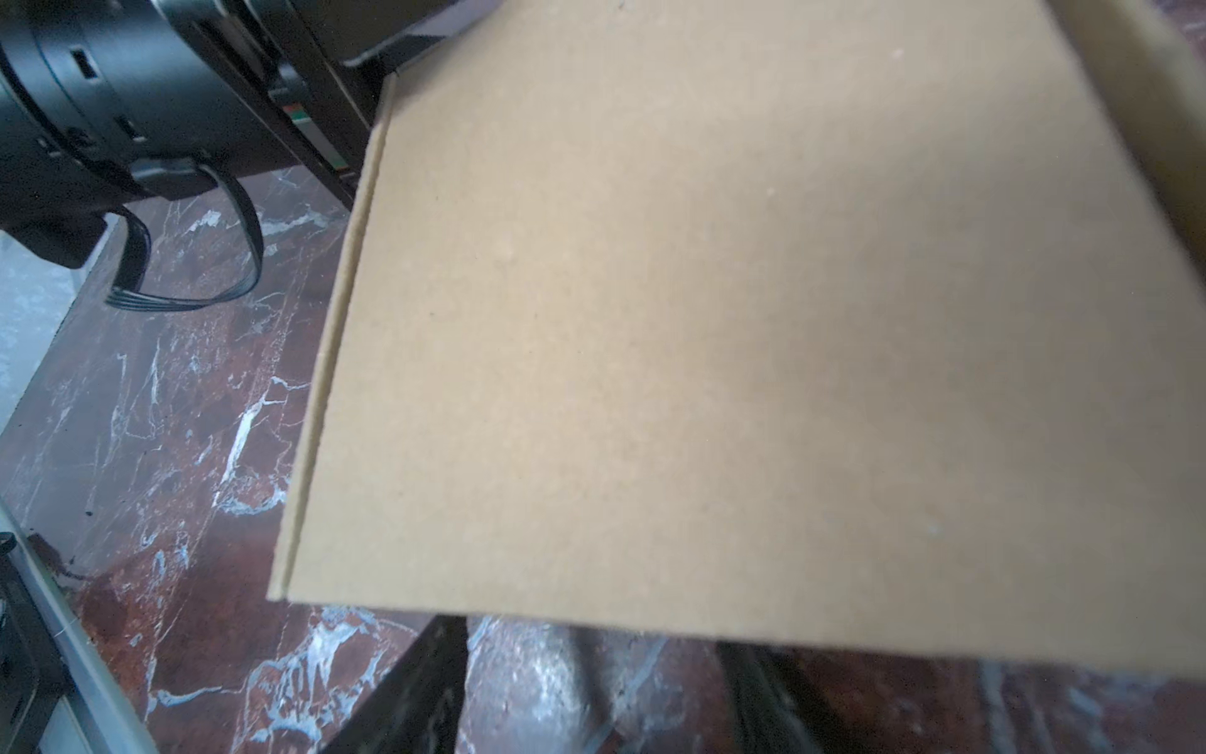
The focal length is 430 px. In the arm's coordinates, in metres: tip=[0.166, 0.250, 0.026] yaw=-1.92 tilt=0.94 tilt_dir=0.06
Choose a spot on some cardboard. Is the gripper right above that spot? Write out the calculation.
Cardboard: pixel (580, 425)
Spot straight below the gripper: (613, 614)
Offset right in the image ≈ 0.016 m (as if seen from straight overhead; perspective puts the point's pixel left of the landing spot)
Offset up in the image ≈ 0.033 m
Image right, in the arm's axes = (cos(yaw), sin(yaw)) = (cos(-1.92), sin(-1.92)) = (-0.342, -0.940)
Image up, in the arm's axes = (-sin(yaw), cos(yaw)) = (0.940, -0.342)
Move = offset right * image right + offset up * image up = 0.016 * (-0.342, -0.940) + 0.033 * (0.940, -0.342) = (0.026, -0.026) m
Goal = tip + move = (0.166, 0.250) + (0.026, -0.026) = (0.192, 0.224) m
Distance to move = sqrt(0.026^2 + (-0.026)^2) = 0.037 m
Lined up (within 0.02 m)? 0.037 >= 0.02, so no
